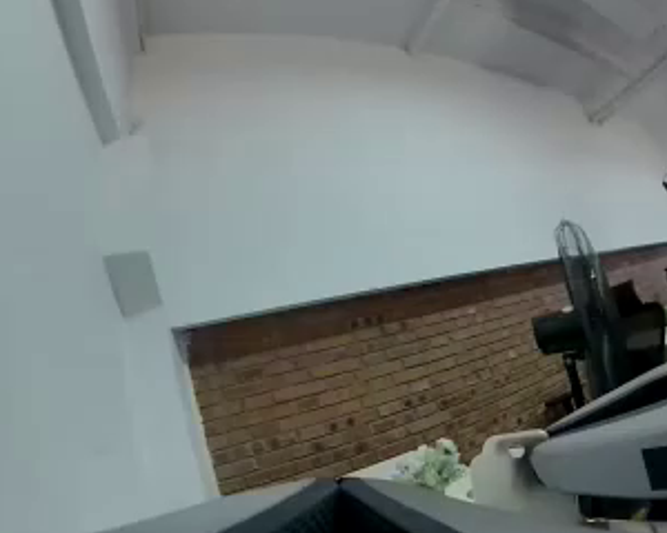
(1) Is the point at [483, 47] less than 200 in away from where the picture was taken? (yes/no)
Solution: yes
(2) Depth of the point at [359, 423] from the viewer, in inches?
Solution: 53
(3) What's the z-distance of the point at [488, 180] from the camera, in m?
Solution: 1.96
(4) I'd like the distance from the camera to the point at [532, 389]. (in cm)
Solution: 166
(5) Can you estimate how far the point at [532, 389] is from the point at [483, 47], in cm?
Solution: 261
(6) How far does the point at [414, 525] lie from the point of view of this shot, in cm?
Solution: 6
